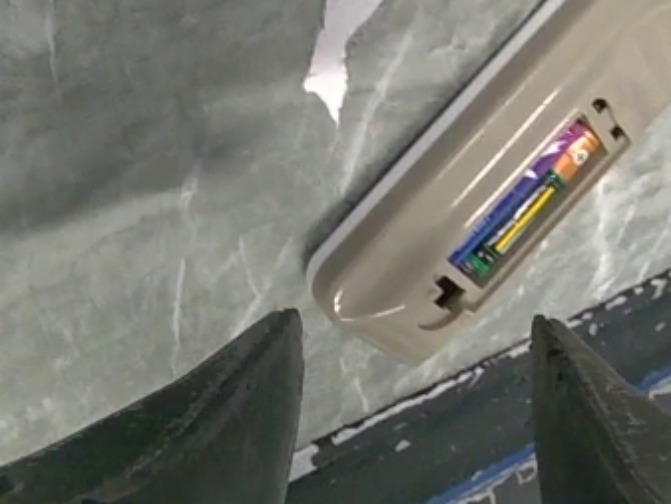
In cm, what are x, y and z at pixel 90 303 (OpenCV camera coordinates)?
(-4.8, 1.0, 17.8)

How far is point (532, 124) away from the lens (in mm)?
183

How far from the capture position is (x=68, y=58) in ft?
0.48

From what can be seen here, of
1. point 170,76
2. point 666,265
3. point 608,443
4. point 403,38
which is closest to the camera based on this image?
point 608,443

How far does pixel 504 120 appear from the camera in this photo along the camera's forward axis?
18.2 cm

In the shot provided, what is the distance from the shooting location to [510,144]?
18.3cm

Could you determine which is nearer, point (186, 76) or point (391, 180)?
point (186, 76)

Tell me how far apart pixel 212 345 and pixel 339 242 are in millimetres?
38

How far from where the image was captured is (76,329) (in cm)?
18.0

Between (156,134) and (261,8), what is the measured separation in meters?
0.03

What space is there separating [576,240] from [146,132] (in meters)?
0.14

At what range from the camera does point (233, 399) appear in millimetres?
105

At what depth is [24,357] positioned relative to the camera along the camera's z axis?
17.7 cm

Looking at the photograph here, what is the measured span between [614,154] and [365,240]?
0.07 metres

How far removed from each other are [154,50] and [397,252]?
0.216 ft

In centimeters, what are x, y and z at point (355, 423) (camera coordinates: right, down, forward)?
(0.7, 4.9, 25.0)

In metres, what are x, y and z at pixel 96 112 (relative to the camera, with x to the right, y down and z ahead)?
(-0.040, -0.024, 0.154)

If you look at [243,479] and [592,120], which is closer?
[243,479]

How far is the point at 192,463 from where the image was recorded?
0.294 feet

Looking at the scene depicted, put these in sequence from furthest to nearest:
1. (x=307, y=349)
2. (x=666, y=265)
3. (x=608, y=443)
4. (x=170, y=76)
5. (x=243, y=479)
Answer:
(x=666, y=265)
(x=307, y=349)
(x=170, y=76)
(x=243, y=479)
(x=608, y=443)

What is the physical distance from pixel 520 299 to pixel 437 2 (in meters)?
0.11

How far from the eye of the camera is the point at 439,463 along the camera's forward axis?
0.29m

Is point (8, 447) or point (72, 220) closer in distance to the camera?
point (72, 220)
